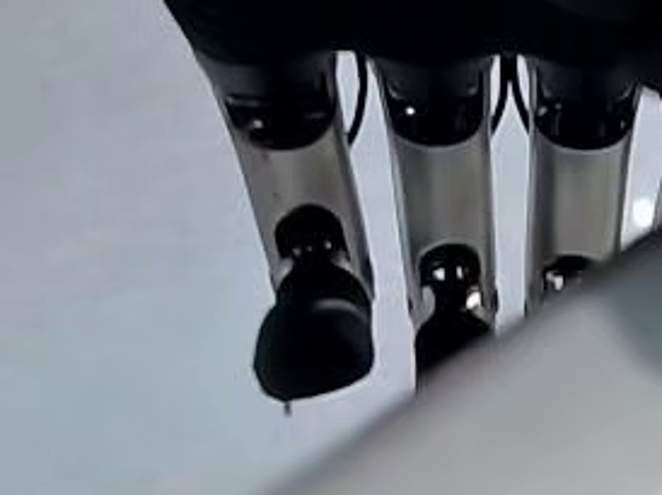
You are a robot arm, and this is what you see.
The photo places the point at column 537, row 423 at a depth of 6 cm.
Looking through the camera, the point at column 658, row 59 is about 6 cm away.
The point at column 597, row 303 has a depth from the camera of 7 cm.
